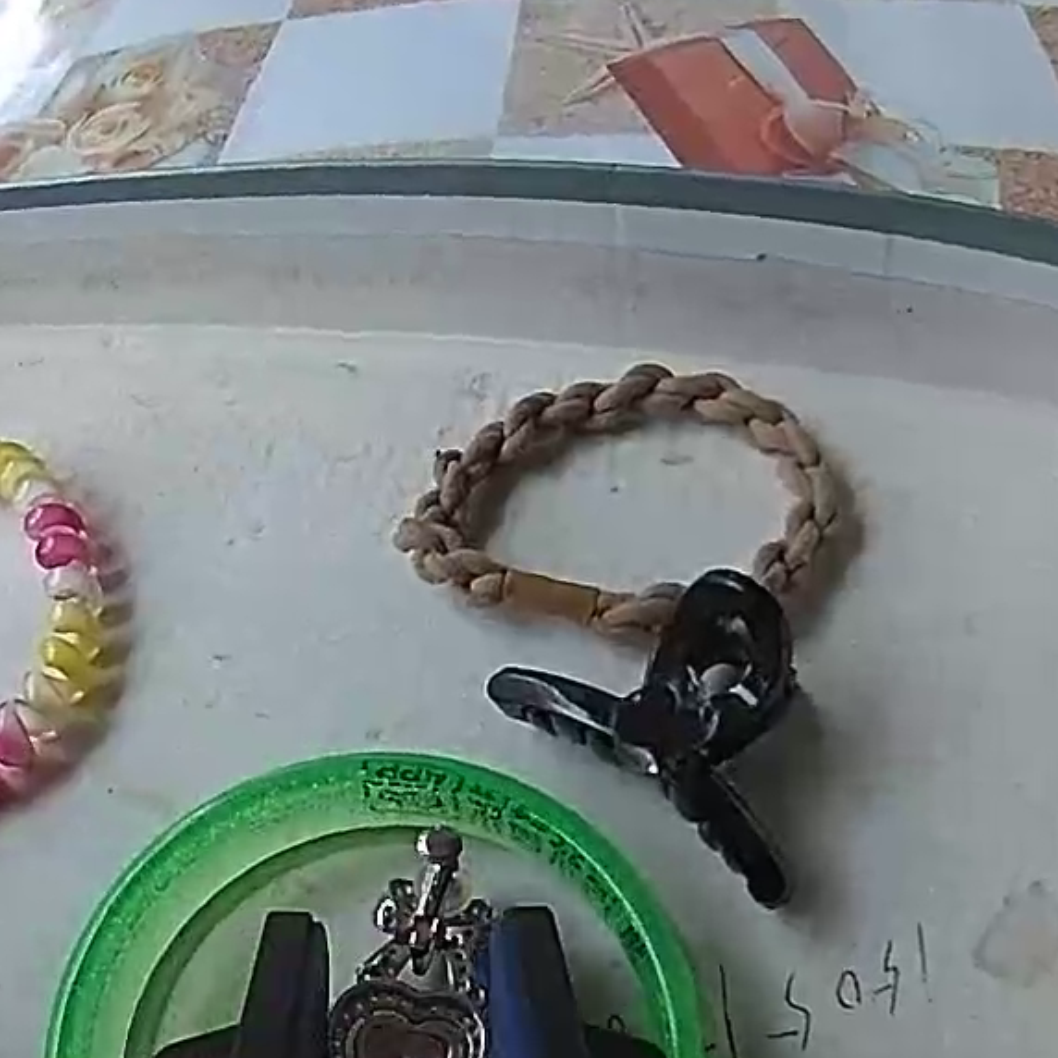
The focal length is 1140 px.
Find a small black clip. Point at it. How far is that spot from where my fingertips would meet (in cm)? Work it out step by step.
Where the fingertips would meet: at (408, 977), depth: about 12.9 cm
Small black clip: at (722, 674), depth: about 12.5 cm
Forward = object depth - fingertip depth = 12.5 - 12.9 = -0.4 cm
Right of the fingertips: about 3.5 cm
Down from the fingertips: about -3.5 cm
Distance = sqrt(forward^2 + right^2 + down^2) = sqrt((-0.4)^2 + 3.5^2 + (-3.5)^2) = 5.0 cm
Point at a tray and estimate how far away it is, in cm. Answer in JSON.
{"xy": [1020, 983], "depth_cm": 11.6}
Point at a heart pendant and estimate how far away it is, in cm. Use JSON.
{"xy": [404, 1049], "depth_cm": 12.0}
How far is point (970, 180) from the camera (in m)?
0.188
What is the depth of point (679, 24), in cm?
23.1
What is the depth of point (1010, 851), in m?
0.124
